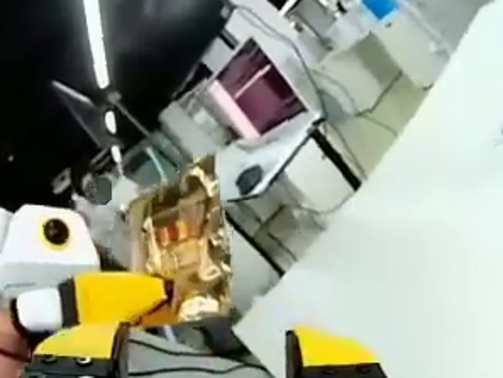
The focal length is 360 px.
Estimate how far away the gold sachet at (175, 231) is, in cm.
15.6
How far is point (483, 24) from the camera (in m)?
0.698
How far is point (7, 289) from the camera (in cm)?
21.4
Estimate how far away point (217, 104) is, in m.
1.083
